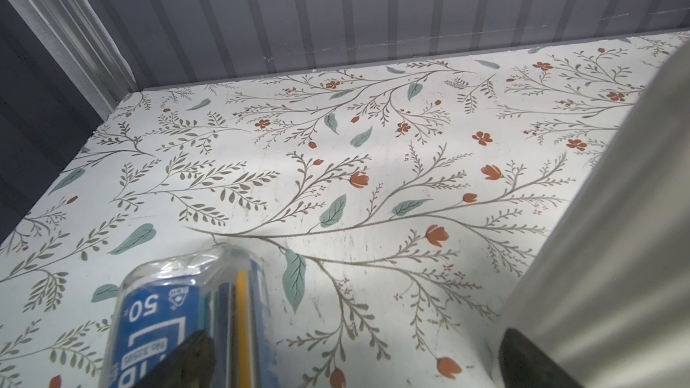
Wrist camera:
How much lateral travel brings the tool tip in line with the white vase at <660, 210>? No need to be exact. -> Right 6 cm
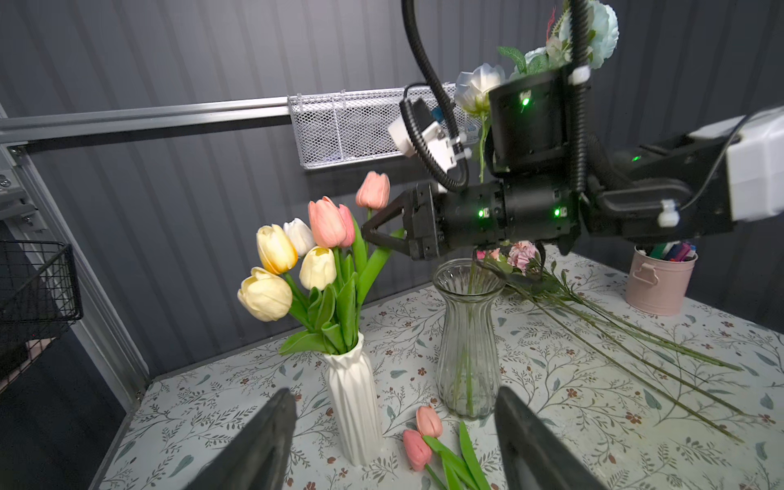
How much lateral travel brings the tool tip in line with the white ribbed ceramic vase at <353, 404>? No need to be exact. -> Left 5 cm
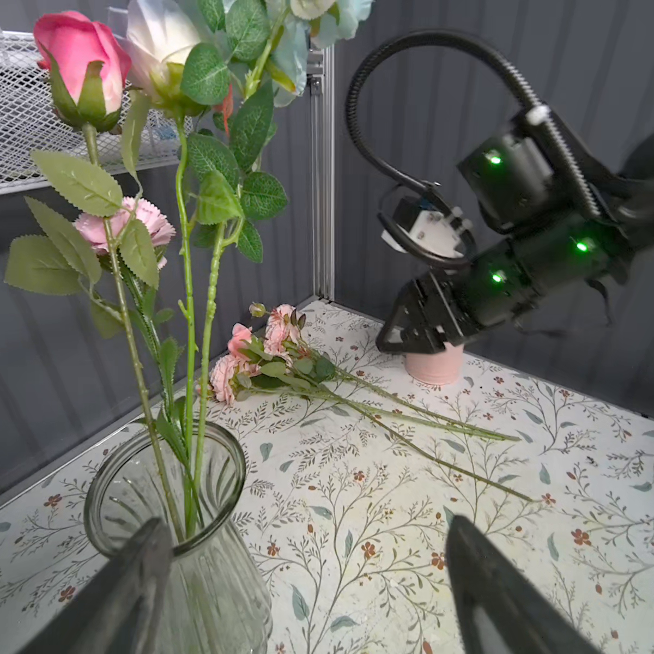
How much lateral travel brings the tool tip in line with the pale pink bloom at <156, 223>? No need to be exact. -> Left 11 cm
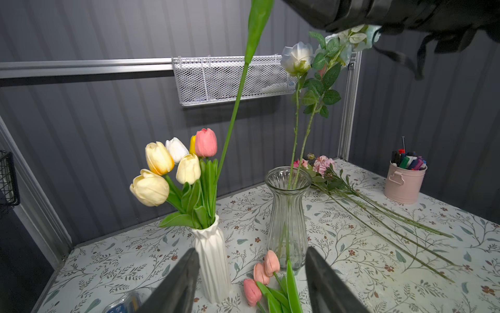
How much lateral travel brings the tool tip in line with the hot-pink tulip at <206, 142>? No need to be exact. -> Left 7 cm
